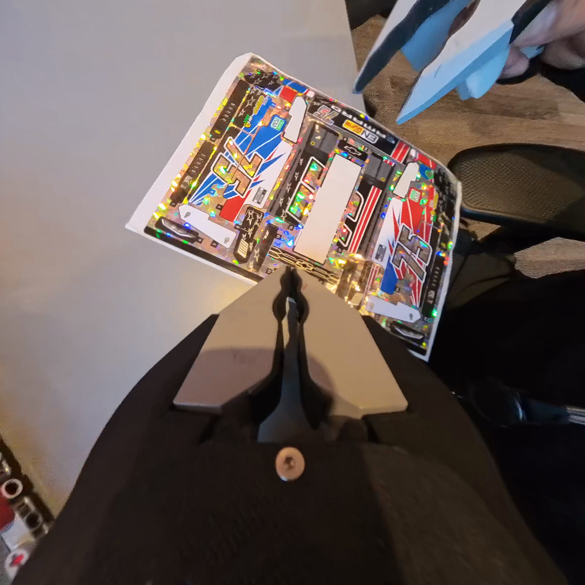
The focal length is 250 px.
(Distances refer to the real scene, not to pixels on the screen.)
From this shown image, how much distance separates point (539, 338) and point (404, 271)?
0.378 feet

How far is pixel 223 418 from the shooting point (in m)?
0.062

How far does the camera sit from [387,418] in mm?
62

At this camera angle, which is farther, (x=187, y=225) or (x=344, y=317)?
(x=187, y=225)

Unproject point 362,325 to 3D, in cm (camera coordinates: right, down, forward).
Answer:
(2.6, 1.2, 9.0)

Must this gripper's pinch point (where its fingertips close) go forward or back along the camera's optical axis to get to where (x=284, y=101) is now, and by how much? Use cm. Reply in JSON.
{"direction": "forward", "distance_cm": 2.9}

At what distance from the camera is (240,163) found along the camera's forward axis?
0.165 metres

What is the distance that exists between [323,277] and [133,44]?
0.674 feet

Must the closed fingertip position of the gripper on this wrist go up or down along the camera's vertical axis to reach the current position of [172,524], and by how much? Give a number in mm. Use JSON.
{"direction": "down", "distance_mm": 55}

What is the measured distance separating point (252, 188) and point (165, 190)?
0.053 metres

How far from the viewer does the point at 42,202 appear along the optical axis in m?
0.137

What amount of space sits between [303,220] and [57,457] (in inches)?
7.05

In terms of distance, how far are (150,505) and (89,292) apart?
128 millimetres

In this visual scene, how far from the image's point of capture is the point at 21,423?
0.116 m

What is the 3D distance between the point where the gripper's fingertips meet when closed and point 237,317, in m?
0.067

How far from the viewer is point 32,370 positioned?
121mm

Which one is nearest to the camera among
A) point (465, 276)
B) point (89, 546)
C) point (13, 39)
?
point (89, 546)

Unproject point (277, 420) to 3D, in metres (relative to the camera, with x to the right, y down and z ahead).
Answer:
(-0.008, 0.071, 0.136)

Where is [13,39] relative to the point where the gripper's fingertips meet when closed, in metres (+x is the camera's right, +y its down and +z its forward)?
(-0.174, -0.143, 0.001)

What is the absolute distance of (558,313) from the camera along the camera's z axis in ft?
0.604

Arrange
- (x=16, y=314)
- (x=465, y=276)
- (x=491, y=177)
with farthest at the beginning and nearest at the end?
(x=465, y=276), (x=491, y=177), (x=16, y=314)

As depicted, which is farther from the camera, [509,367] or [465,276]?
[465,276]

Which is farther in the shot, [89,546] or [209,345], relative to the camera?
[209,345]

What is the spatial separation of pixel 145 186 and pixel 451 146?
141.5 centimetres

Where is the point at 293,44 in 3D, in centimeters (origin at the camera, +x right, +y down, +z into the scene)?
(0.1, -19.6, 19.4)

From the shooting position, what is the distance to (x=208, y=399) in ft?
0.216

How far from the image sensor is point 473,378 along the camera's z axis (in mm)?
194
